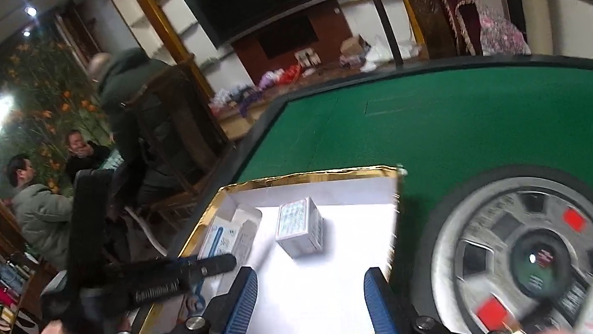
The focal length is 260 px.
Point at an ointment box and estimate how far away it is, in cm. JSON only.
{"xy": [228, 235], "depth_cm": 24.6}
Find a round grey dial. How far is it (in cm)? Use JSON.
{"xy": [525, 256], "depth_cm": 15.5}
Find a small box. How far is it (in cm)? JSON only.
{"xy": [300, 228], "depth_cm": 23.2}
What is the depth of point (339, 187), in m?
0.265
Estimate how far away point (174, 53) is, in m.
2.085
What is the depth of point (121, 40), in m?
1.902
